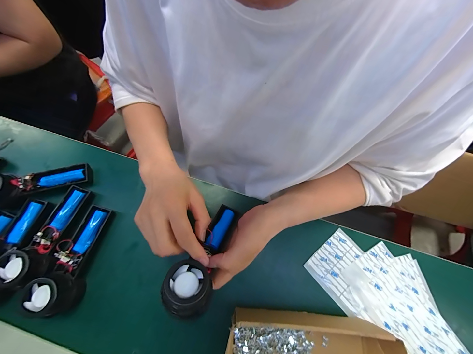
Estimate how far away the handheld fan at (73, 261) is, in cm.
30.6
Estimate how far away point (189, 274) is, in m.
0.254
